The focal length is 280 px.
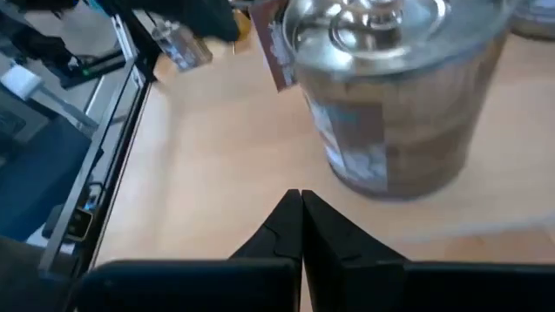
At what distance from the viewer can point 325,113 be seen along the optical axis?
0.107m

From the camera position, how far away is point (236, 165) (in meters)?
0.192

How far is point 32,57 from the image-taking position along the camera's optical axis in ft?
2.159

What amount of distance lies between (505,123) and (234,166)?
0.512ft

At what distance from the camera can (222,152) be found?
204mm

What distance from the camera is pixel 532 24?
17.1cm

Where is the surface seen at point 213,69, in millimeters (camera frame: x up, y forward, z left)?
(83, 270, 61)

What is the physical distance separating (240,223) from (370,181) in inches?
3.05

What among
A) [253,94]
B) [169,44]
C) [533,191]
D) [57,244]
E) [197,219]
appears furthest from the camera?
[169,44]

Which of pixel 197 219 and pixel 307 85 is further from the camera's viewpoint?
pixel 197 219

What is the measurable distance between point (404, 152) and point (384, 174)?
0.019 metres

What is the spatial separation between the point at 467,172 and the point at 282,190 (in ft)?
0.317

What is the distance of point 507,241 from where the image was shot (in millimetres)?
120

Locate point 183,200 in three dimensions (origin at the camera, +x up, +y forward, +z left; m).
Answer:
(-0.030, 0.190, 0.063)

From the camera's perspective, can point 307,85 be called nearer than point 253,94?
Yes

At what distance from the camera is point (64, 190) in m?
1.091

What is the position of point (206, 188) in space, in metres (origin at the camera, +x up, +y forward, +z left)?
(-0.022, 0.190, 0.048)

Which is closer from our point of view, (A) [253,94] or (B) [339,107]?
(B) [339,107]

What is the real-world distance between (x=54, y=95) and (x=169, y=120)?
1217 mm

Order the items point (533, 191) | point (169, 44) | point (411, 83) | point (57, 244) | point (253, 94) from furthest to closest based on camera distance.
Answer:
1. point (169, 44)
2. point (57, 244)
3. point (253, 94)
4. point (533, 191)
5. point (411, 83)

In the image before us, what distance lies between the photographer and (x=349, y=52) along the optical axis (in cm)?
9.2

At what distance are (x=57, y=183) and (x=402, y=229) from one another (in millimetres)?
1293

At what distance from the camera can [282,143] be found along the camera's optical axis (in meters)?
0.190
